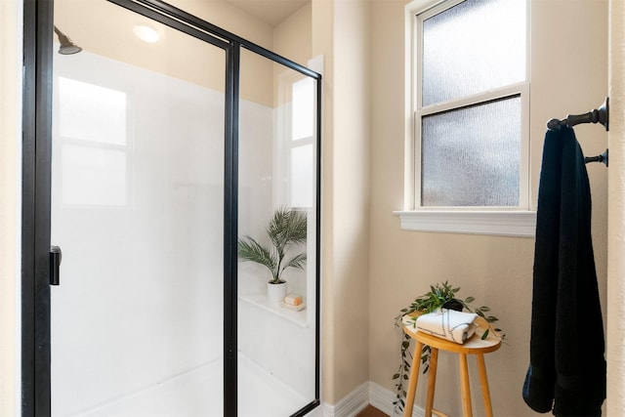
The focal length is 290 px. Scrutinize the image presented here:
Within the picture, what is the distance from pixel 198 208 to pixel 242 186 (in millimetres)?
378

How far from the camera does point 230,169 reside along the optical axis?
1.23 m

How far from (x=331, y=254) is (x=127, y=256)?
1056 mm

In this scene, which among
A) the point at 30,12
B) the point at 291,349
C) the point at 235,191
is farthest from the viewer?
the point at 291,349

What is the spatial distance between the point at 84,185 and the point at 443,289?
5.54ft

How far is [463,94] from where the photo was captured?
1.42 m

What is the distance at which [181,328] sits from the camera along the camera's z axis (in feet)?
5.43

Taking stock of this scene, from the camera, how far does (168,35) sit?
1.36m

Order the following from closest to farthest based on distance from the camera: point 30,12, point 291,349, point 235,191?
1. point 30,12
2. point 235,191
3. point 291,349

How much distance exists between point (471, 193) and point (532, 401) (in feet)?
2.81

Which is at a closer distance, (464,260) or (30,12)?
(30,12)

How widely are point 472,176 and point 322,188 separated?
0.72 meters

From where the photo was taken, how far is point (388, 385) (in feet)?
5.25

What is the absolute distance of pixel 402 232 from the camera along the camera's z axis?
1543 millimetres

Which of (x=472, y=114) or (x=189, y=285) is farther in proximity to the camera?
(x=189, y=285)

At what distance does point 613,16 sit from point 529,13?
39.7 inches

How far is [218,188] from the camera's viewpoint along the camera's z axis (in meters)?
1.38

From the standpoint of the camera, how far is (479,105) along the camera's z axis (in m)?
1.36

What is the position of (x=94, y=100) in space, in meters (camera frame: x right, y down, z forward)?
(-1.02, -0.51, 1.38)

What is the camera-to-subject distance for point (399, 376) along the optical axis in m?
1.51

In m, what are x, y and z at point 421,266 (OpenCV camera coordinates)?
(0.55, 0.29, 1.47)

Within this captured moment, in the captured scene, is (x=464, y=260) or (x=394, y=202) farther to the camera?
(x=394, y=202)

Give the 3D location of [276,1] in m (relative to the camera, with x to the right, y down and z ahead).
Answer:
(-0.25, -1.48, 2.09)
